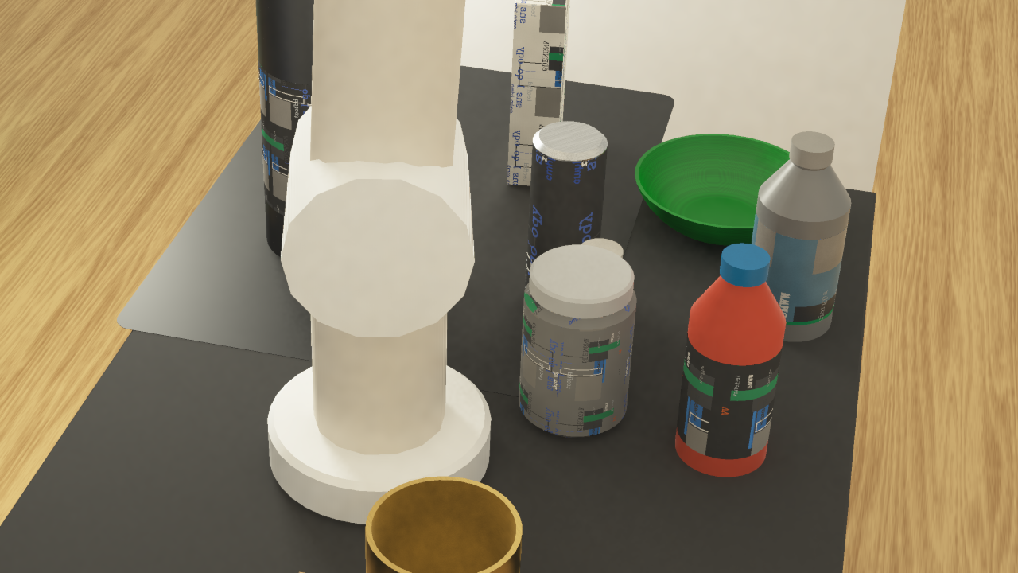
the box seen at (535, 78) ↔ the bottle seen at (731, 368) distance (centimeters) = 37.7
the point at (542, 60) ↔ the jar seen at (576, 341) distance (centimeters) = 33.0
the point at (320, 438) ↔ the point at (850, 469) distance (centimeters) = 35.0
